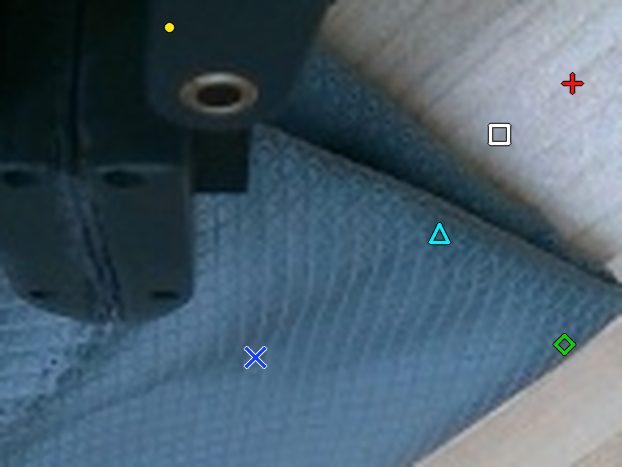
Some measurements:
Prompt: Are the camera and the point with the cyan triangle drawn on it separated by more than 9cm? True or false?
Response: true

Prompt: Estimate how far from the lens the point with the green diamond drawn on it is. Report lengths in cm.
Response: about 15.6cm

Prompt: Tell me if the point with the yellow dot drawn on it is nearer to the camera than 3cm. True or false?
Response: false

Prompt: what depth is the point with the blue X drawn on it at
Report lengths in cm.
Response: about 16.5cm

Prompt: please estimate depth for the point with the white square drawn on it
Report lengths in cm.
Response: about 15.6cm

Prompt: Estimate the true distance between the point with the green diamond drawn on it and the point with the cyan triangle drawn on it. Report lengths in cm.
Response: about 3.3cm

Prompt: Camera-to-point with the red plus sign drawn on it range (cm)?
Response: about 15.2cm

